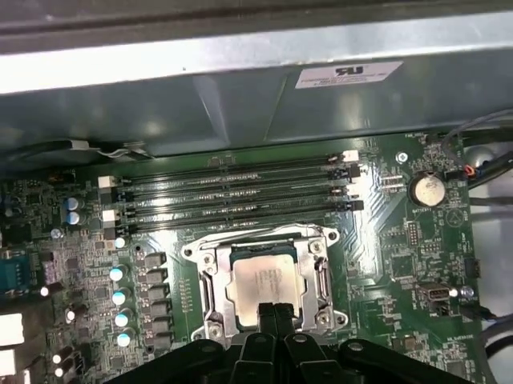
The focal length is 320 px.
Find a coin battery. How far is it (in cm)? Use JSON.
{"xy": [426, 190], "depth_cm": 20.5}
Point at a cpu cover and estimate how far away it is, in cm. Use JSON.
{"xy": [209, 282], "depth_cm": 20.1}
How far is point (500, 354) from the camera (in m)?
0.227
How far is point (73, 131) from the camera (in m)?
0.142
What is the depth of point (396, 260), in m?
0.211
